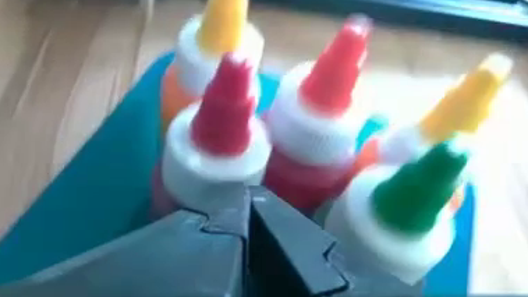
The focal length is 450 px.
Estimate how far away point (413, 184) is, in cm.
10.0
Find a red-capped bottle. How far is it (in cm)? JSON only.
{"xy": [220, 131], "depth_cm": 11.2}
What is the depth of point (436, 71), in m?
0.314
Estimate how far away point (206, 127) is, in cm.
11.3
